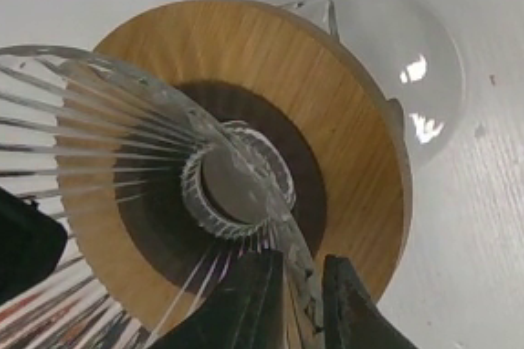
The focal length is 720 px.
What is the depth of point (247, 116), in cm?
17.4
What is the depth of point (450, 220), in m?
0.32
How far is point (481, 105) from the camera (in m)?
0.30
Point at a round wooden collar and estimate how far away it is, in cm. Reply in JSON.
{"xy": [247, 59], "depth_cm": 16.9}
